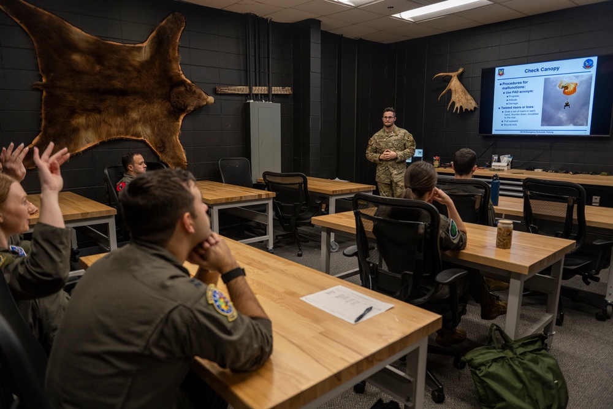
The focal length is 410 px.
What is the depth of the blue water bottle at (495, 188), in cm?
333.4
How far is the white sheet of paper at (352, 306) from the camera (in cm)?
144.5
